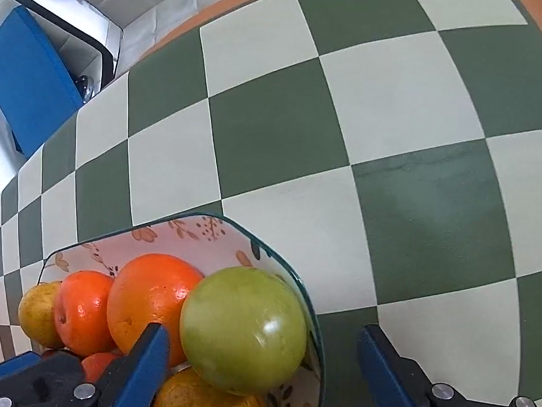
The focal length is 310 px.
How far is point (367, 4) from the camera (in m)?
0.149
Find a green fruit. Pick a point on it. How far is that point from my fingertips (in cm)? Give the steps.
Where the fingertips would meet: at (264, 331), depth ≈ 12.9 cm
Green fruit: at (243, 323), depth ≈ 11.1 cm
Ahead = object depth - fingertip depth = 11.1 - 12.9 = -1.8 cm
Right of the fingertips ≈ -0.8 cm
Down from the fingertips ≈ -0.8 cm
Total distance = √(ahead² + right² + down²) = √((-1.8)² + (-0.8)² + (-0.8)²) = 2.1 cm
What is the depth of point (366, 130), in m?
0.153
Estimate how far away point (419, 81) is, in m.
0.140
